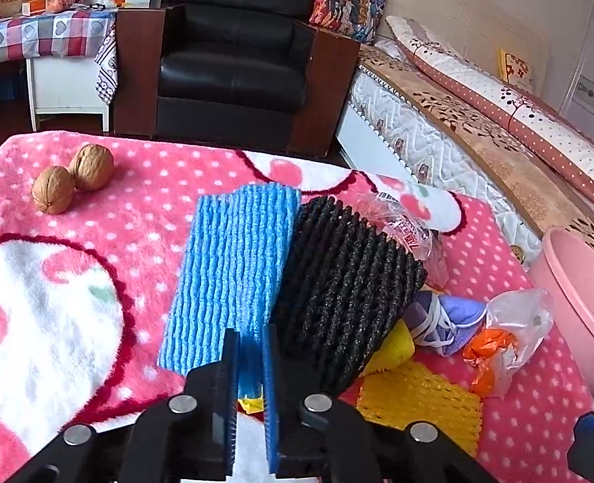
### Find the distance between the spot at pixel (315, 307) and the camera. (Unit: cm)
14.3 centimeters from the camera.

### How far back from the spot at pixel (156, 435) is the spot at pixel (197, 122) along the optical axis (cm)?
Something like 116.6 centimeters.

### Which one is more in the foreground, the spot at pixel (84, 399) or the spot at pixel (25, 138)?
The spot at pixel (84, 399).

### How far from the camera would you say the spot at pixel (8, 99) is (cm)?
Its depth is about 129.5 centimeters.

